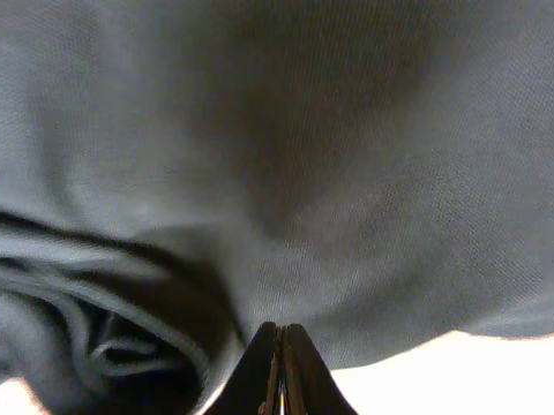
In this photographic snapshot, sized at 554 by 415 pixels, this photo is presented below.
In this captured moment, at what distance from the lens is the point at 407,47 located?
9.1 cm

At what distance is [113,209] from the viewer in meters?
0.120

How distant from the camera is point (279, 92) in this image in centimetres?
10.0

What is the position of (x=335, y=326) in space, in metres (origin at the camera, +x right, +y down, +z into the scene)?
(0.021, 0.043, 0.134)

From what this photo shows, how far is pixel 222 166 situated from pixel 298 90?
32 mm

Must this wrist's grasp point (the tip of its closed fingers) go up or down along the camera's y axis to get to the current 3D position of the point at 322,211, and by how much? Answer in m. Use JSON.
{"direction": "up", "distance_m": 0.033}

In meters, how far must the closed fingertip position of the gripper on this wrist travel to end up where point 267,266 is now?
0.036

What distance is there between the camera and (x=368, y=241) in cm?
12.0

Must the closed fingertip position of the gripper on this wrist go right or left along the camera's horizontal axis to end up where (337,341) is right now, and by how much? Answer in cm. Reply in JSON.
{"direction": "right", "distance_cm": 2.1}

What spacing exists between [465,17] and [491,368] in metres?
0.143

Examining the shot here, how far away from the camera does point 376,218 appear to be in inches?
4.58

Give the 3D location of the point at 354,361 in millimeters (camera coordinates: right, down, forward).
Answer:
(29, 58, 140)

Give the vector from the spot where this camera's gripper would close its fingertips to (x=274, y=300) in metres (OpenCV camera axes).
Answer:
(-0.002, -0.002, 0.037)

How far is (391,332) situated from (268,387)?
8.4 centimetres

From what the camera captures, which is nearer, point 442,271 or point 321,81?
point 321,81

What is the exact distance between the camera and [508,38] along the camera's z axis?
0.297 feet

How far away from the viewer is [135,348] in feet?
0.449

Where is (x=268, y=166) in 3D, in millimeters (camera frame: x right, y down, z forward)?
(-2, -12, 112)

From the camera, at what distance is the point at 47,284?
12.6 centimetres

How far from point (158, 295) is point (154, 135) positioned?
5.6cm

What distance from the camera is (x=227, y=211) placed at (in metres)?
0.121

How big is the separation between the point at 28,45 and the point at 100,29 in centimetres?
1.8

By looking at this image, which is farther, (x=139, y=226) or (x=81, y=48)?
(x=139, y=226)

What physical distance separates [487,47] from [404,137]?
29 millimetres
